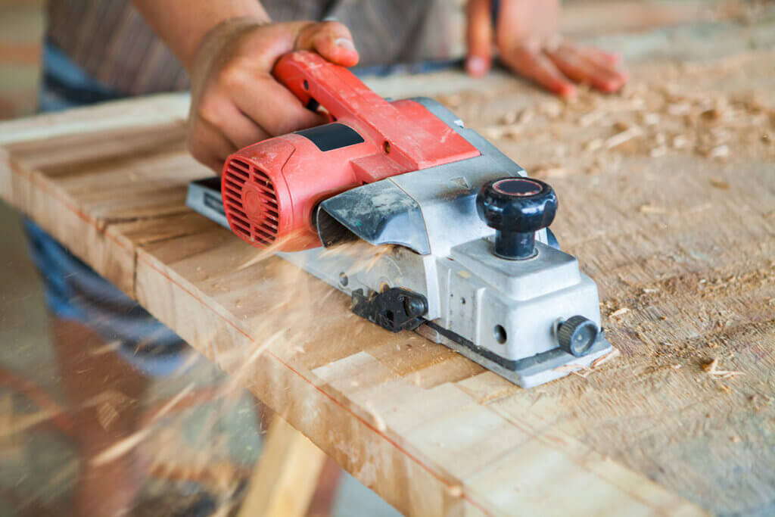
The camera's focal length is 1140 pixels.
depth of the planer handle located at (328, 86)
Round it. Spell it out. seventy-seven centimetres
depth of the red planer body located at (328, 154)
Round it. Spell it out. seventy-one centimetres
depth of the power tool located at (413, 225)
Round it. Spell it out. sixty-six centimetres
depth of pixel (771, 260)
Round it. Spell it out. seventy-eight centimetres
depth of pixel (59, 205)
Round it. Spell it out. ninety centimetres
